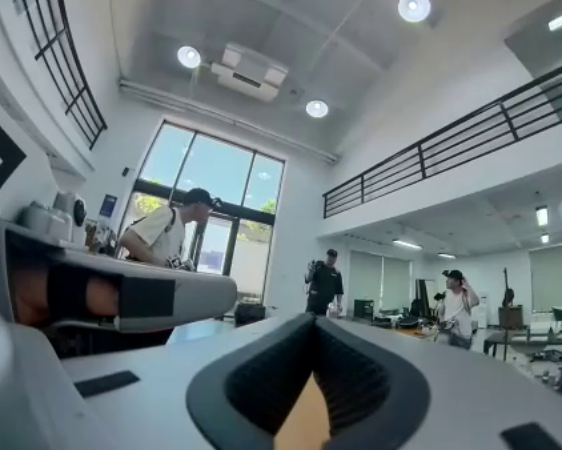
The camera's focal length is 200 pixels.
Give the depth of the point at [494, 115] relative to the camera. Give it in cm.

135.0cm.

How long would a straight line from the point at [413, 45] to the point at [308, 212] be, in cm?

423.3cm.

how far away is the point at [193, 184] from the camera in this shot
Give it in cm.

412.1cm.

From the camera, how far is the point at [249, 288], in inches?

162.0in.

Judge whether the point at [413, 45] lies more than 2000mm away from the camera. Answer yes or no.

Yes.

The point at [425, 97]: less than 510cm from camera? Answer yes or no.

Yes.

